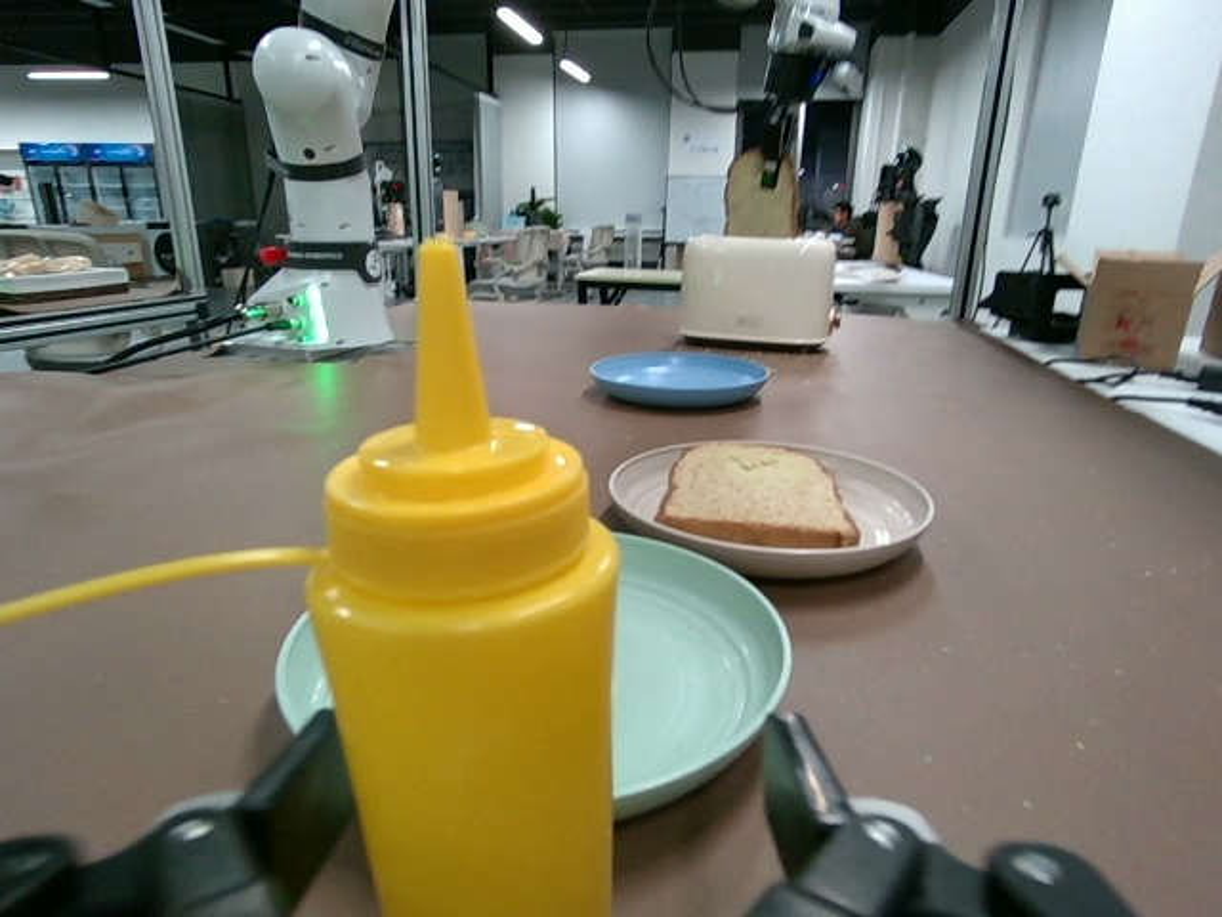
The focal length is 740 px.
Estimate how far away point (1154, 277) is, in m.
1.054
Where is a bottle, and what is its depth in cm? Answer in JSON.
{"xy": [461, 597], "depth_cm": 9.1}
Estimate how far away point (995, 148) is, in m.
1.426
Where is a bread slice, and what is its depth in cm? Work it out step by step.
Pixel: (732, 491)
Endpoints: (670, 486), (841, 503)
Size in the image = sqrt((841 - 670)^2 + (503 - 486)^2) = 172 px
Physical size ≈ 10.5 cm
Depth = focal length * physical size / size in the image = 740 * 10.5 / 172 = 45.2 cm
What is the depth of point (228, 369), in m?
0.901
